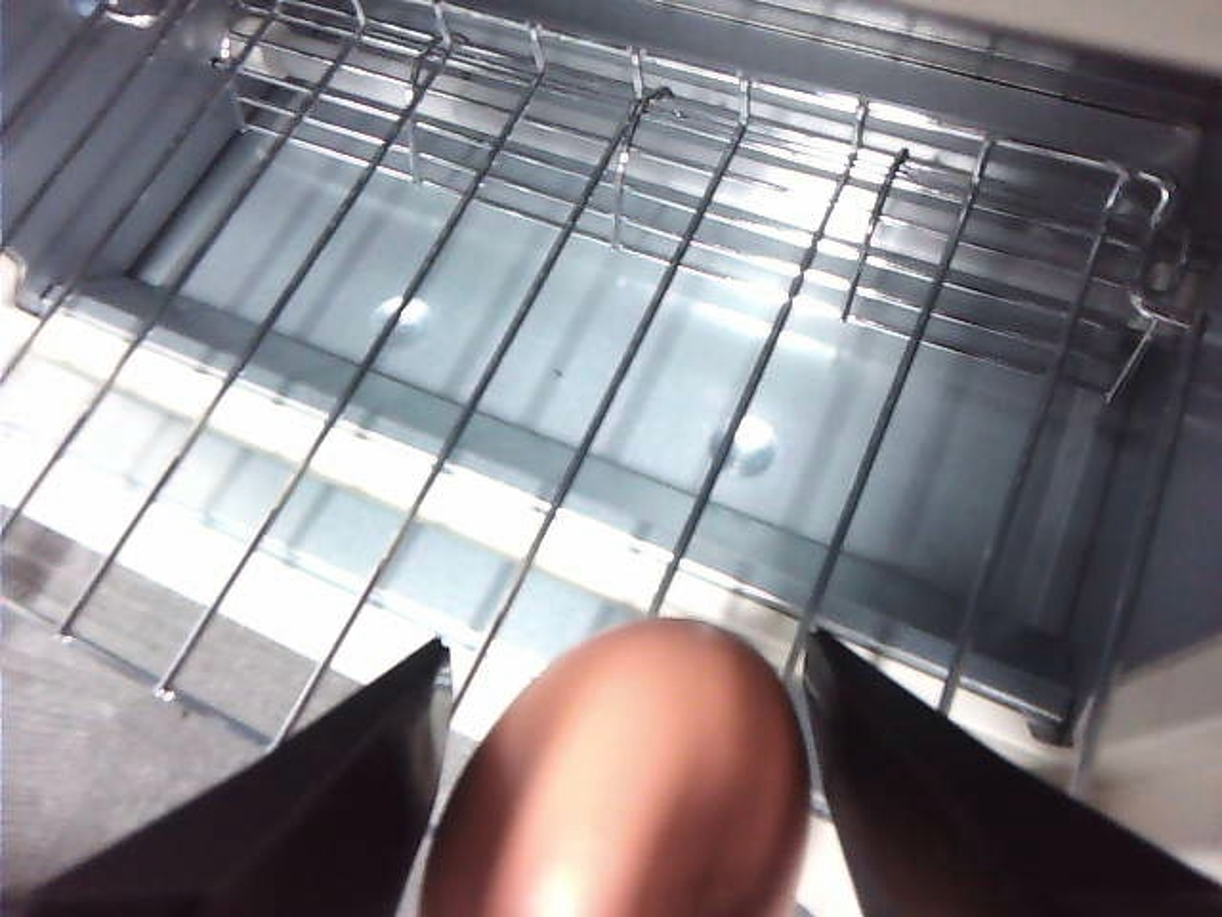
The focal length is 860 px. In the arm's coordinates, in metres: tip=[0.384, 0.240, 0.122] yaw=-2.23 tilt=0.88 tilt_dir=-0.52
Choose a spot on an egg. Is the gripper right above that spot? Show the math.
Egg: at (621, 791)
Spot straight below the gripper: (633, 662)
Error right in the image ~ 0.002 m
Error up in the image ~ -0.021 m
Image right, in the arm's axes = (cos(yaw), sin(yaw)) = (cos(-2.23), sin(-2.23)) = (-0.612, -0.790)
Image up, in the arm's axes = (-sin(yaw), cos(yaw)) = (0.790, -0.612)
Move = error right * image right + error up * image up = 0.002 * (-0.612, -0.790) + (-0.021) * (0.790, -0.612) = (-0.018, 0.011) m
Target = tip + move = (0.384, 0.240) + (-0.018, 0.011) = (0.366, 0.251) m
Distance to move = sqrt((-0.018)**2 + 0.011**2) = 0.021 m
Lined up (within 0.02 m)? 0.021 >= 0.02, so no
